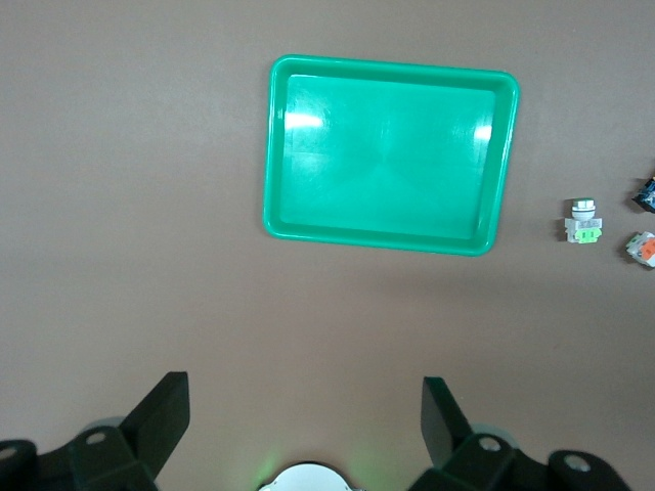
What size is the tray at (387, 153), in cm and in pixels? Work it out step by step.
Actual size ≈ 33.4 cm
Edges: (268, 145), (507, 165)
Apparent size = √((507 − 268)² + (165 − 145)²) = 240 px
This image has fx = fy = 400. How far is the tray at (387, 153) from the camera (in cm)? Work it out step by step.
Depth = focal length × actual size ÷ apparent size = 400 × 33.4 ÷ 240 = 55.7 cm
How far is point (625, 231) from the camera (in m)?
0.588
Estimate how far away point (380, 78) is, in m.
0.547
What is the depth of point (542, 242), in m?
0.596
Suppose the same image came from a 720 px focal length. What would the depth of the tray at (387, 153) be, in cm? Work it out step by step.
Depth = focal length × actual size ÷ apparent size = 720 × 33.4 ÷ 240 = 100.2 cm
